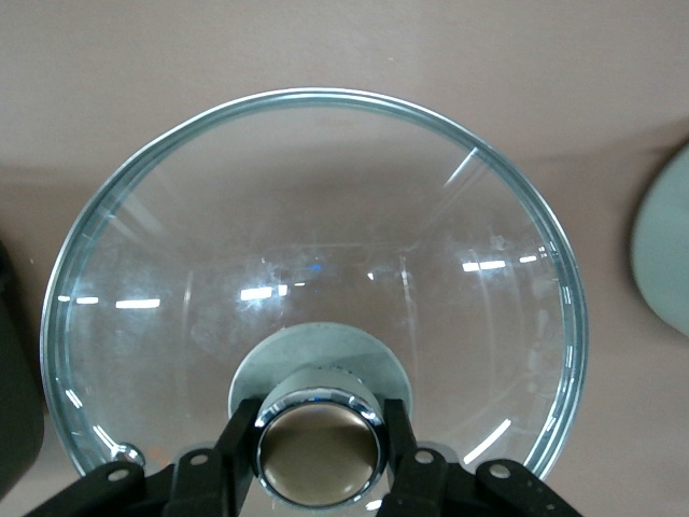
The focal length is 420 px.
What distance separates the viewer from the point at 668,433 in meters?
0.537

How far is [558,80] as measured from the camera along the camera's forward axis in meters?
0.394

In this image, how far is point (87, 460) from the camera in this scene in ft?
0.633

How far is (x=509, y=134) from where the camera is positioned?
41.1cm

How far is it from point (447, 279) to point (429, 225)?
0.173 feet

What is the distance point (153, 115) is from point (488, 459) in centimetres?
41.6

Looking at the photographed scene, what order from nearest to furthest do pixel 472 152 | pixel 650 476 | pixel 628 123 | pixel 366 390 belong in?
pixel 366 390
pixel 472 152
pixel 628 123
pixel 650 476

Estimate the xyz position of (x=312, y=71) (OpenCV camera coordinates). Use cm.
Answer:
(-3.3, -18.2, 39.4)

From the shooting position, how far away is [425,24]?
379 millimetres

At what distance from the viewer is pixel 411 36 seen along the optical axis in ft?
1.255

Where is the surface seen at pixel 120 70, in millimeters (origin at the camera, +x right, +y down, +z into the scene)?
(-217, -184, 394)

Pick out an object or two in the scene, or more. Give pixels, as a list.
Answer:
- lid [313, 280]

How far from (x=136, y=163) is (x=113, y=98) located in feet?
0.985

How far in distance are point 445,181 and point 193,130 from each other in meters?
0.238

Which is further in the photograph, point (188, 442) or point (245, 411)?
point (188, 442)

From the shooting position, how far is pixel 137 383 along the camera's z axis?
21.8cm

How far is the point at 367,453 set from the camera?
0.131 meters

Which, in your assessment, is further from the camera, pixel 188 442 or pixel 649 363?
pixel 649 363
